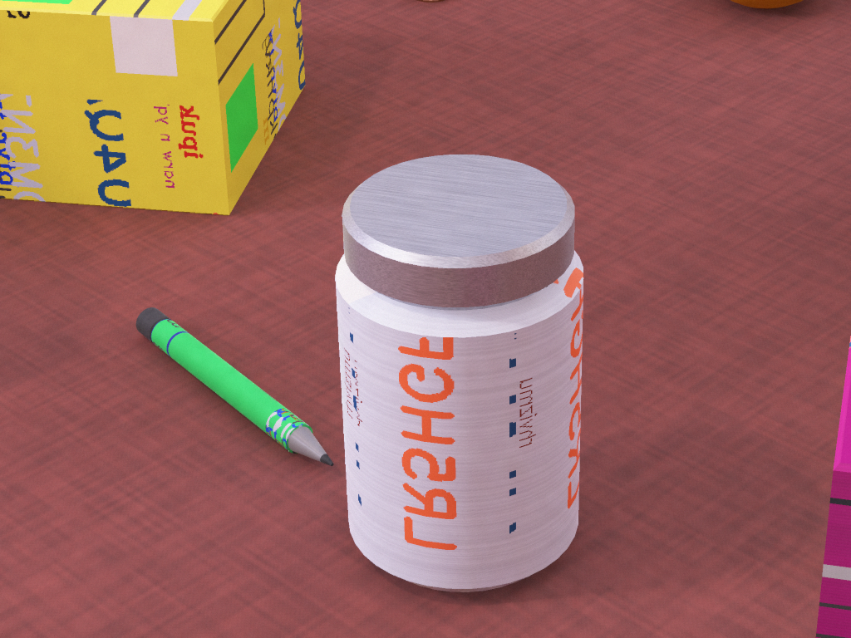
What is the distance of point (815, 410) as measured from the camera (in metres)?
0.599

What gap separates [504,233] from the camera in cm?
48.3

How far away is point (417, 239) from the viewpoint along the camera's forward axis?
1.580 ft

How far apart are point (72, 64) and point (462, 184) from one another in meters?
0.237

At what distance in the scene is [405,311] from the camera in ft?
1.590

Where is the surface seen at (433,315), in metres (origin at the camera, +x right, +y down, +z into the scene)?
(0.002, -0.001, 0.483)

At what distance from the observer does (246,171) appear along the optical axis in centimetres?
73.1

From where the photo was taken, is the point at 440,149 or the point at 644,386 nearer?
the point at 644,386

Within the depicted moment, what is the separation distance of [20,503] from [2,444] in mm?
31

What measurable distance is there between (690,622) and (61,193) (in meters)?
0.315

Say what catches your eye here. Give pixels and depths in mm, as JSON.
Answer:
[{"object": "jar", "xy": [460, 370], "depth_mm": 485}]

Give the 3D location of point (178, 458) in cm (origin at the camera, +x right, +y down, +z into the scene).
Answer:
(-7.3, 4.2, 58.5)

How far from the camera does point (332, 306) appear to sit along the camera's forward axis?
2.161 feet

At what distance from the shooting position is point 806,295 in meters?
0.657

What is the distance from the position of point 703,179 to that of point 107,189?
0.718 feet

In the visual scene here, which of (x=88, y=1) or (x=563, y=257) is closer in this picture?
(x=563, y=257)

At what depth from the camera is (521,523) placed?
0.515 meters
